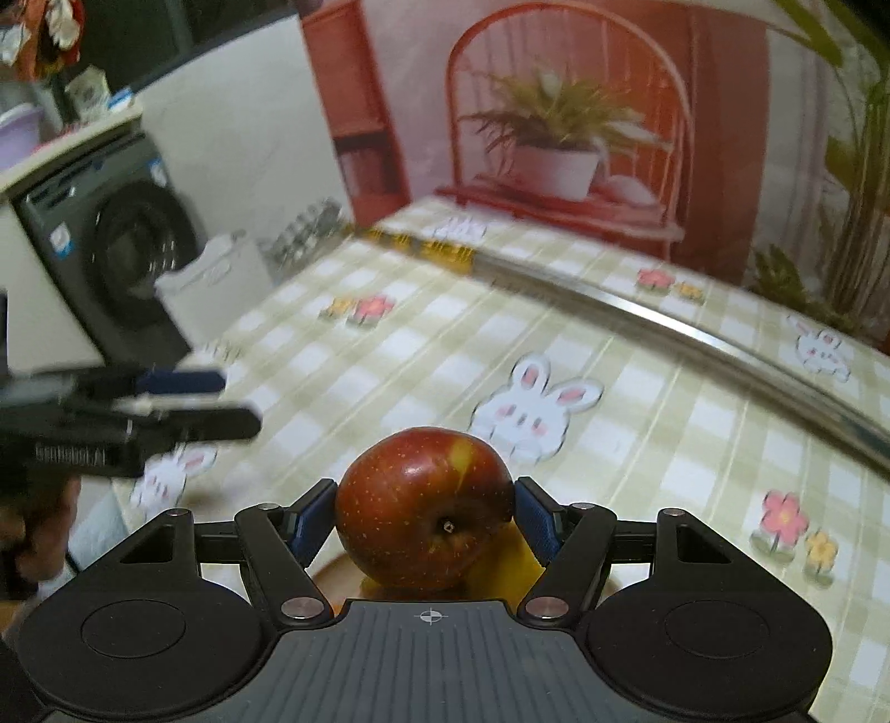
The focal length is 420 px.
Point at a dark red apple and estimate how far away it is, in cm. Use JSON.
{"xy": [424, 506], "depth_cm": 11.6}
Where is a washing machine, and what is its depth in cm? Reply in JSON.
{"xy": [123, 251], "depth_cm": 106.6}
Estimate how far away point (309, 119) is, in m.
1.081
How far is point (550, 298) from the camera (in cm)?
37.2
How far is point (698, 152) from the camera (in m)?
0.417
